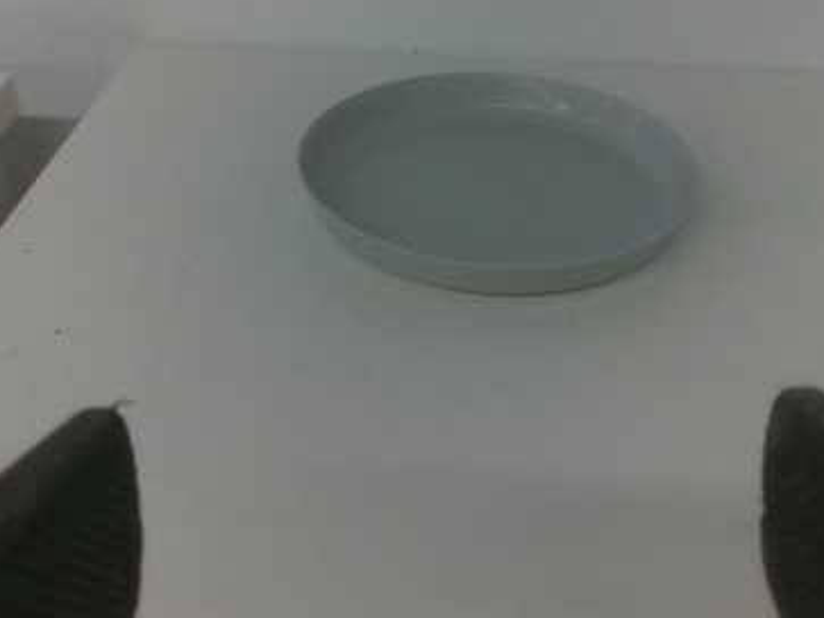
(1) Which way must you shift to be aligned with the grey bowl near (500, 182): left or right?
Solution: right
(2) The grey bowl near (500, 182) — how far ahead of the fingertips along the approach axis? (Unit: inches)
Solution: 14.0 inches
